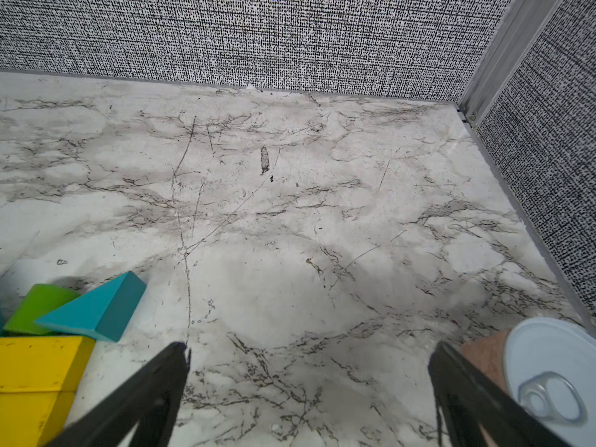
Input: Which sits in front relative to the camera, the spot at pixel <285, 379> or the spot at pixel <180, 149>?
A) the spot at pixel <285, 379>
B) the spot at pixel <180, 149>
Output: A)
Input: How much more remote from the camera is the spot at pixel <91, 85> than the spot at pixel <292, 238>?
A) 65 millimetres
B) 140 millimetres
Output: B)
Input: How far is the spot at pixel <289, 295> from where the picture was taken?
A) 305 millimetres
B) 104 millimetres
C) 149 millimetres
D) 213 millimetres
Output: D)
Input: What distance is there between the spot at pixel <180, 149> and the spot at pixel <292, 238>?
A) 180 millimetres
B) 395 millimetres
Output: A)
Input: Estimate the distance between the camera and the spot at pixel <544, 221>.
A) 190 millimetres
B) 285 millimetres
C) 639 millimetres
D) 426 millimetres
Output: B)
